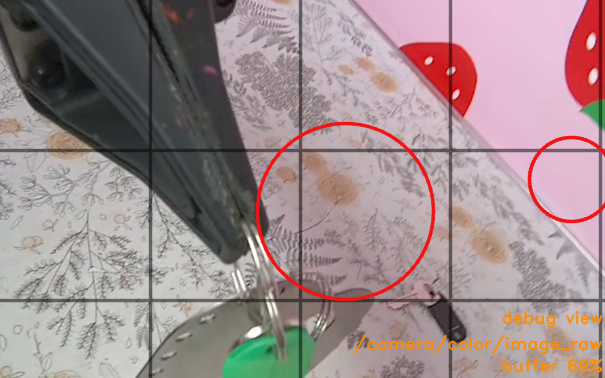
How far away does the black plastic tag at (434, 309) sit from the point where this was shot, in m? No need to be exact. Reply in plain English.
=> The distance between the lens and the black plastic tag at (434, 309) is 0.47 m.
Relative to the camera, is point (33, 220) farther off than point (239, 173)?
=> Yes
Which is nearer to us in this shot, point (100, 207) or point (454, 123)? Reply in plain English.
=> Of point (100, 207) and point (454, 123), the camera is closer to point (100, 207).
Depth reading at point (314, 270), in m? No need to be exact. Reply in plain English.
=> From the lens, point (314, 270) is about 0.46 m away.
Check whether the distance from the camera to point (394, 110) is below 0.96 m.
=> Yes
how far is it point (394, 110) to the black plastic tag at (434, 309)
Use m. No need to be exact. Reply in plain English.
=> Between point (394, 110) and the black plastic tag at (434, 309), the distance is 0.28 m.
